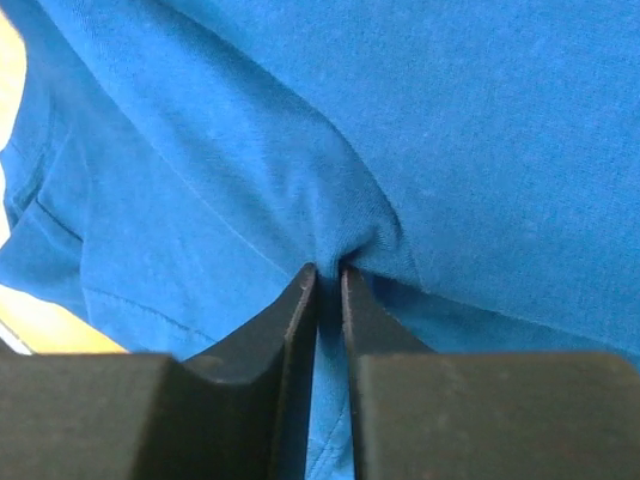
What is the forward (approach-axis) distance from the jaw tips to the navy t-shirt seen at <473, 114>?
2.3 centimeters

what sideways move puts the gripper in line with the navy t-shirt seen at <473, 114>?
right 4.1 centimeters

